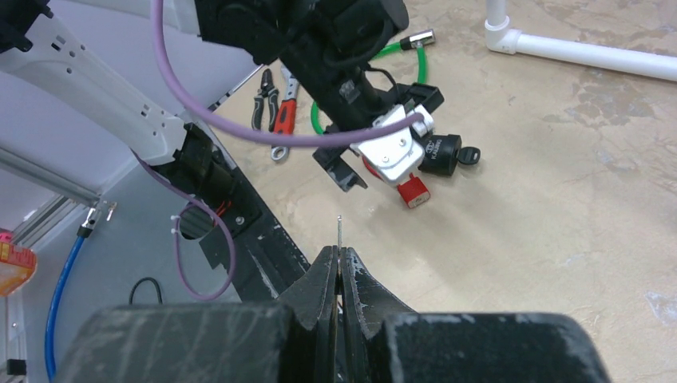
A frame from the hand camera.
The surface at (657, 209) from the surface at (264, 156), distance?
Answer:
55.0 cm
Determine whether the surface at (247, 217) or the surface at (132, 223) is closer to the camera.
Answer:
the surface at (247, 217)
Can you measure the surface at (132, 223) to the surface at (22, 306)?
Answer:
27.5 cm
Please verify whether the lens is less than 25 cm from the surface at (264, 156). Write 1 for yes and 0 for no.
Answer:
0
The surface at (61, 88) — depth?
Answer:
36.3 cm
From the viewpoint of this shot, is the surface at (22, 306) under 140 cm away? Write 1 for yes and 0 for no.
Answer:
1
